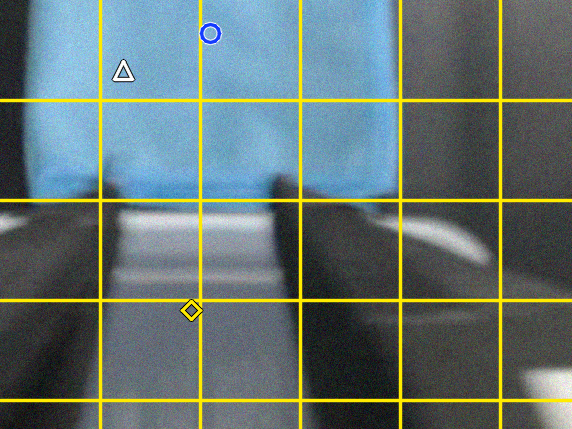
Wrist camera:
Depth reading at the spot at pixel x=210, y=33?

~39 centimetres

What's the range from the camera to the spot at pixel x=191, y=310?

~36 centimetres

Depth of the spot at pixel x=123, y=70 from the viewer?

~39 centimetres

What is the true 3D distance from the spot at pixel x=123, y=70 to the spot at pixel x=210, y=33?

~4 centimetres

